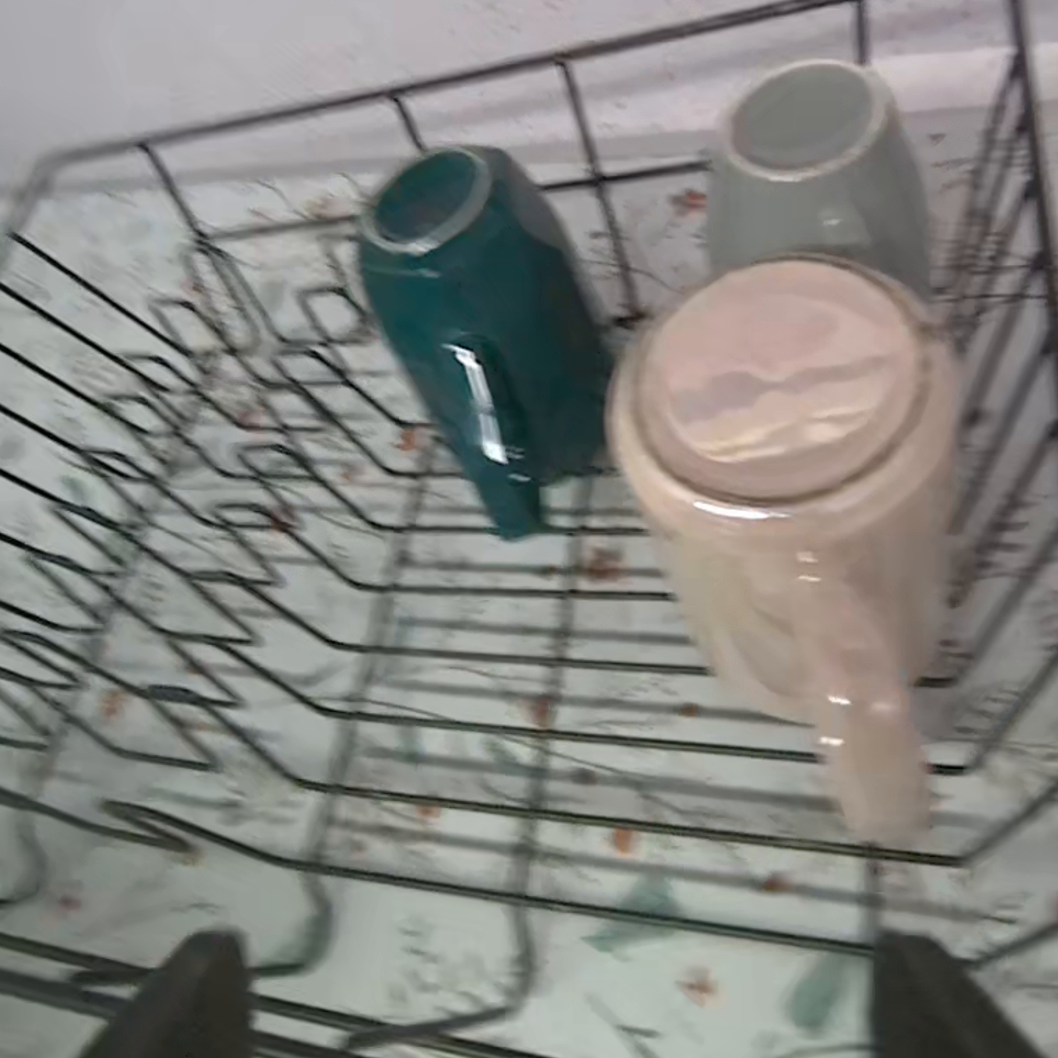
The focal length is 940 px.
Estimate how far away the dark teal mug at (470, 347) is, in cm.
33.6
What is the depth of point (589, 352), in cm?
35.8
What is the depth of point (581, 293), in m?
0.35
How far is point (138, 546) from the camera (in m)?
0.48
